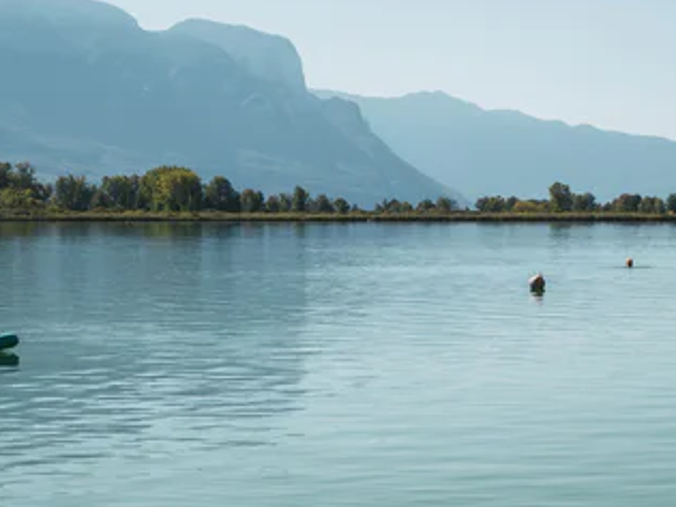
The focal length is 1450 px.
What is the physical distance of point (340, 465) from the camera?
20605 millimetres

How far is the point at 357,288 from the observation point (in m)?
69.3

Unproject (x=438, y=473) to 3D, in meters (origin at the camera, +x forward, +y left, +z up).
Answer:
(19.74, -1.38, -3.03)

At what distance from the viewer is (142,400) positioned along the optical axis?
94.6 feet

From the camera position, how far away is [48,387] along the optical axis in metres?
31.4

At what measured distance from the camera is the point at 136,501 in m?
18.1

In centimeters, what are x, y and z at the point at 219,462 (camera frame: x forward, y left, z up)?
(2089, 169, -302)

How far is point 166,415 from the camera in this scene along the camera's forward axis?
26497 millimetres

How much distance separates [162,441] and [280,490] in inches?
206

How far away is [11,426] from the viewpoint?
1007 inches

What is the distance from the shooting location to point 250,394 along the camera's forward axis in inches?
1161

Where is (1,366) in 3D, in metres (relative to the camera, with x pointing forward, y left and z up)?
(35.92, 8.14, -2.77)

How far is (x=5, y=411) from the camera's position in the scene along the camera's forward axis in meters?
27.7
